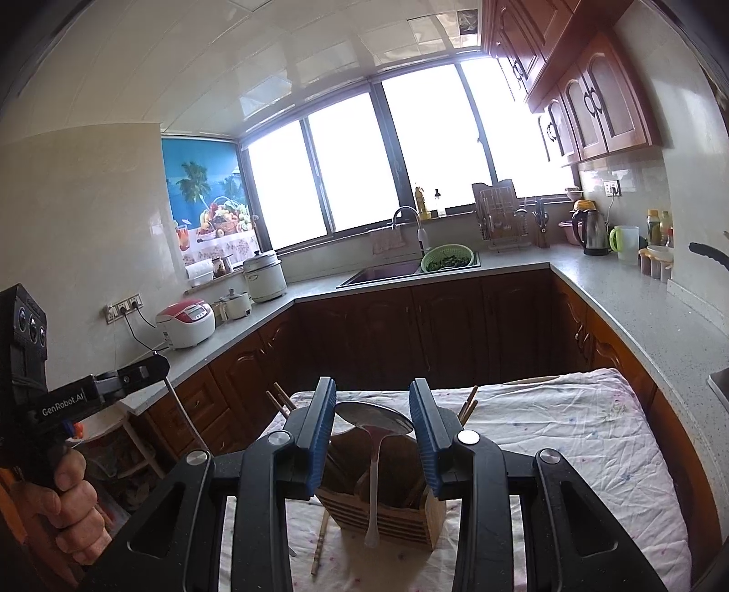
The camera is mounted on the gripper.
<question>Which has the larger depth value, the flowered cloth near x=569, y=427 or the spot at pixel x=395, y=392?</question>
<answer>It's the spot at pixel x=395, y=392.</answer>
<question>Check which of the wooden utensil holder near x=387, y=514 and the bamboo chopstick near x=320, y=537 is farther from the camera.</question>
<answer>The bamboo chopstick, it's more distant.</answer>
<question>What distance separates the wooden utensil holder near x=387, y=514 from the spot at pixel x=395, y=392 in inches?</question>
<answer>Around 15 inches.</answer>
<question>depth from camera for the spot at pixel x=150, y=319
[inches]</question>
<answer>The spot at pixel x=150, y=319 sits about 49 inches away.</answer>
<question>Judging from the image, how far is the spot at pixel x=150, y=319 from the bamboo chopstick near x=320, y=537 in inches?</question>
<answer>They're about 60 inches apart.</answer>
